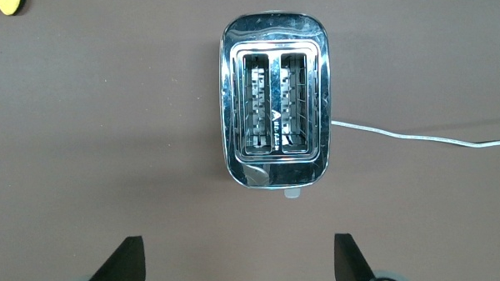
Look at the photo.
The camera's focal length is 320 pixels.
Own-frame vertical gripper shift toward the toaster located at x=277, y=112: Up
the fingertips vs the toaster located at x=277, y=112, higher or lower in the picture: Lower
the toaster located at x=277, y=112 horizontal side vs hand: Right
